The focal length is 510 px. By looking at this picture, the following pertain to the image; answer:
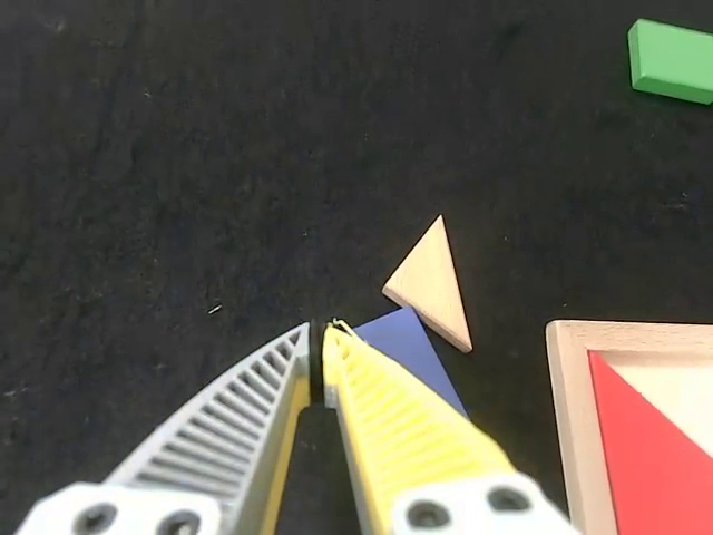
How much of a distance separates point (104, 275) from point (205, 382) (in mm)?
50

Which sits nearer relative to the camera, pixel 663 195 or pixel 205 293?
pixel 205 293

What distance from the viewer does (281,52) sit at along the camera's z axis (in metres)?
0.213

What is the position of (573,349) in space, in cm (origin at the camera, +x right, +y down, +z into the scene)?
(7.5, 2.9, 16.7)

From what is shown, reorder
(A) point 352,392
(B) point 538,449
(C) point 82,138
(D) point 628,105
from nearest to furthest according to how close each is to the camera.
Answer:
(A) point 352,392, (B) point 538,449, (C) point 82,138, (D) point 628,105

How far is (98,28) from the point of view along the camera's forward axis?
21.0 centimetres

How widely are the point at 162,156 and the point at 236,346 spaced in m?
0.078

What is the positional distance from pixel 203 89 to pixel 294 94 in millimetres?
36

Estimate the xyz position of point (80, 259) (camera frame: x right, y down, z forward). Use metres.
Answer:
(-0.089, -0.001, 0.171)

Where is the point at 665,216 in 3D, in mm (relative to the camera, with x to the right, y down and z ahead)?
(124, -17, 197)

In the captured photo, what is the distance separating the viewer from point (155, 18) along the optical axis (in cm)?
21.5

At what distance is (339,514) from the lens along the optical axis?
0.483 feet

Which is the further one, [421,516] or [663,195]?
[663,195]

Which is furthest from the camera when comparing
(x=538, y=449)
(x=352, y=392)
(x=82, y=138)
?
(x=82, y=138)

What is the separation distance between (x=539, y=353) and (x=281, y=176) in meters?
0.111

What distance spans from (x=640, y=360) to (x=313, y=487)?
11.5cm

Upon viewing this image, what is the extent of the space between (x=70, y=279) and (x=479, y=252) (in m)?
0.141

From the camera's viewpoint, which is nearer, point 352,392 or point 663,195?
point 352,392

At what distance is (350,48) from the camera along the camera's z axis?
0.218 metres

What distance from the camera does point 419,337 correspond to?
162 millimetres

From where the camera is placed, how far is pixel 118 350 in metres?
0.160

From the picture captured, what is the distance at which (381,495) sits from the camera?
3.12 inches

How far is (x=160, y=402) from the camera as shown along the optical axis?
155 millimetres
